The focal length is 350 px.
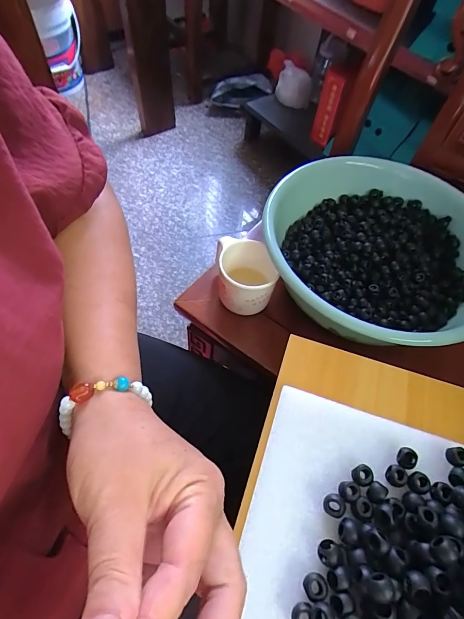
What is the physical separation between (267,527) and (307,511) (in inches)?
1.26

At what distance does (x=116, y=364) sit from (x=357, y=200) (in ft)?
1.663

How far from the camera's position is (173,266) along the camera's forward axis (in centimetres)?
111.1

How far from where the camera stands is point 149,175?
1.423 metres

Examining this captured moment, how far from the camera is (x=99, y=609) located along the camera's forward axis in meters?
0.132

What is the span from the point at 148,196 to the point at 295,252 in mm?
991

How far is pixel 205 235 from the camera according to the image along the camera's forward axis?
1.190m

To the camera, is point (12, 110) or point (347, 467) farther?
point (347, 467)

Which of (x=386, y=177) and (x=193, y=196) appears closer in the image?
(x=386, y=177)

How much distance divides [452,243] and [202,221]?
2.852 ft

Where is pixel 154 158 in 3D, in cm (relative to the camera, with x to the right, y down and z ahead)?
(-33.3, -64.9, 151.1)

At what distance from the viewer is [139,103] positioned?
1.840 metres

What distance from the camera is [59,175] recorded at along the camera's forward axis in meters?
0.246

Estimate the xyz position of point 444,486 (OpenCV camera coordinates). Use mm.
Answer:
(164, 137, 272)

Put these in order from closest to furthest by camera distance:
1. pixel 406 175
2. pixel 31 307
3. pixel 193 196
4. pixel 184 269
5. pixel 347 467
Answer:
pixel 31 307
pixel 347 467
pixel 406 175
pixel 184 269
pixel 193 196

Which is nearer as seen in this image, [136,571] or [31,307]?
[136,571]

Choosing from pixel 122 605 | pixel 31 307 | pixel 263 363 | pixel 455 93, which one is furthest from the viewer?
pixel 455 93

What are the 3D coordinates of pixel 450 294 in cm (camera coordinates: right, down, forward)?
(31.8, -2.1, 51.3)

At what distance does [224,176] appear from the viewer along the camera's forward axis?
148.2 cm

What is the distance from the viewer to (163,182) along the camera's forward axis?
1.381m

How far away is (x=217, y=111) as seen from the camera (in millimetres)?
1986

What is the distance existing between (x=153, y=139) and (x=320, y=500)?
1.711m

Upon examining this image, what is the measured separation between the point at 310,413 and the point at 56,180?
26.3cm
